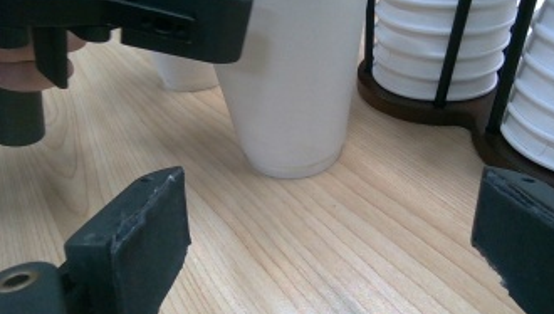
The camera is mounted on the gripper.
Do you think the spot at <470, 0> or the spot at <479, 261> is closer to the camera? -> That would be the spot at <479, 261>.
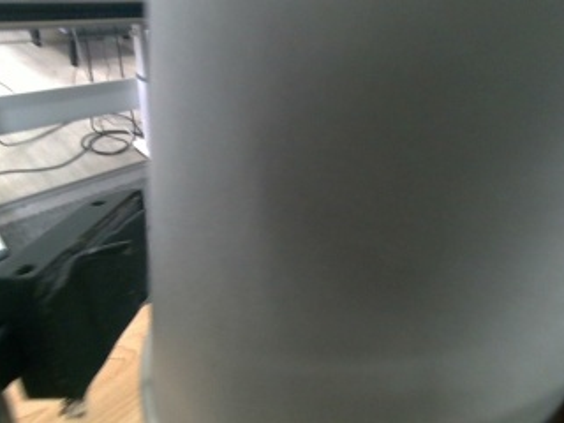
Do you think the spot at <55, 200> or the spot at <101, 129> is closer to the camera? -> That would be the spot at <55, 200>.
